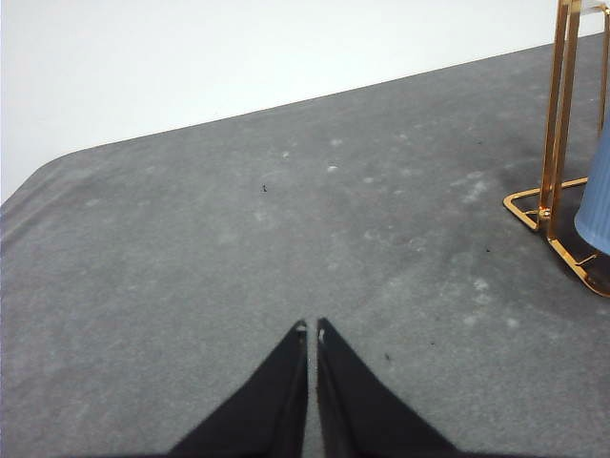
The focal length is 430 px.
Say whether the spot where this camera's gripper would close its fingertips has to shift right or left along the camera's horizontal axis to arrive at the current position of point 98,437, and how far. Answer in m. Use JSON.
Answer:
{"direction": "left", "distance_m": 0.127}

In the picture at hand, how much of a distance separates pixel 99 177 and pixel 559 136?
0.563 m

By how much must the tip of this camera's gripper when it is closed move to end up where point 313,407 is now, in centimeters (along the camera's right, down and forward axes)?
(0.0, 7.1, 12.3)

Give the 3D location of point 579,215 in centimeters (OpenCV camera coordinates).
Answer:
(15.0, -0.8, 24.4)

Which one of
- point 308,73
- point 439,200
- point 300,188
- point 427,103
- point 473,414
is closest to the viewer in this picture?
point 473,414

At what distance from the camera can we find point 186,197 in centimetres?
50.4

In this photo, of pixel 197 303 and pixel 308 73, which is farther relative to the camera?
pixel 308 73

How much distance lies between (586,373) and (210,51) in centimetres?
63.1

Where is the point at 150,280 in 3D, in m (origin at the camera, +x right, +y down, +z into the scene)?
(-0.141, 0.044, 0.379)

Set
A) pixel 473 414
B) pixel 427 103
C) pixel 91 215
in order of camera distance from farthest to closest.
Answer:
pixel 427 103 → pixel 91 215 → pixel 473 414

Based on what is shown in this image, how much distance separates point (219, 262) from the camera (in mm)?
380

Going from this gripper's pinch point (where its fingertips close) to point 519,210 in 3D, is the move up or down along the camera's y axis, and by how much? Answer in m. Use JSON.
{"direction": "up", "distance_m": 0.046}

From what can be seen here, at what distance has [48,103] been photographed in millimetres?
676

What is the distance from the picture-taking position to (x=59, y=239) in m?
0.477

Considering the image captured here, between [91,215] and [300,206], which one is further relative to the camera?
[91,215]

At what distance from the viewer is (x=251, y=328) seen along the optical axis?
0.306 m

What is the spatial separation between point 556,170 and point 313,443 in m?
0.230

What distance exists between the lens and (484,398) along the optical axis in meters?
0.231

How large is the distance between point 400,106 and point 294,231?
31.0cm

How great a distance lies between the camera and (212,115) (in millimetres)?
714

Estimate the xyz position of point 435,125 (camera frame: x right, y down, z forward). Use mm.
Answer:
(152, -129, 536)

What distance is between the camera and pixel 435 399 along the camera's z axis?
236mm

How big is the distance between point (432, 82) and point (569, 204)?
381mm

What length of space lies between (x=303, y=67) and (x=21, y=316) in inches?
20.35

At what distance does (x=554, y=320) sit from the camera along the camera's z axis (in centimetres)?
26.4

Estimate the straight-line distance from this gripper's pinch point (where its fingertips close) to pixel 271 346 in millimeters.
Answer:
175

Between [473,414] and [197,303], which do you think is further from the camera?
[197,303]
